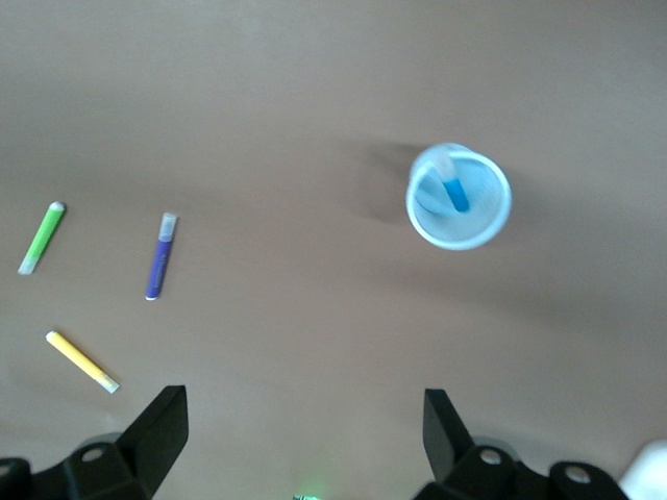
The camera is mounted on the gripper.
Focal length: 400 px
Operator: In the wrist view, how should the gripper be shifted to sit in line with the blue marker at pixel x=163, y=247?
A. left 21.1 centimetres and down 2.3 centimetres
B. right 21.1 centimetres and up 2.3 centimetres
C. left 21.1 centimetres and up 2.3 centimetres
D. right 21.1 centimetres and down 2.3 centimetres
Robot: C
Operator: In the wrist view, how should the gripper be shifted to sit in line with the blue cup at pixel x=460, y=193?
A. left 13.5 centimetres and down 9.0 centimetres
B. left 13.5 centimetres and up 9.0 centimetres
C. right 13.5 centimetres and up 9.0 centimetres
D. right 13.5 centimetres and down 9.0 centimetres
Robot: C
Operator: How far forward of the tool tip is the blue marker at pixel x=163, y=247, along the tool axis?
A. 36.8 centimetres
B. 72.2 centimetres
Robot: A
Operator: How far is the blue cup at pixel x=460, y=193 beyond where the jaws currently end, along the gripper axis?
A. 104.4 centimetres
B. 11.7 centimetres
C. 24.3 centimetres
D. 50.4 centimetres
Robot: C
